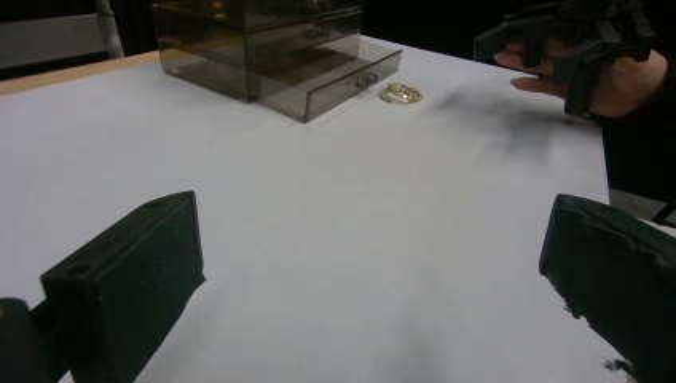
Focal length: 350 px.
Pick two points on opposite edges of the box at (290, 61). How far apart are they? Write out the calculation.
Actual size ≈ 29.4 cm
Endpoints: (161, 61), (399, 61)
Size in the image = 399 - 161 = 238 px
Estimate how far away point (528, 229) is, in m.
0.237
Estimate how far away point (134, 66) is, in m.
0.420
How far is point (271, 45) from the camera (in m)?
0.354
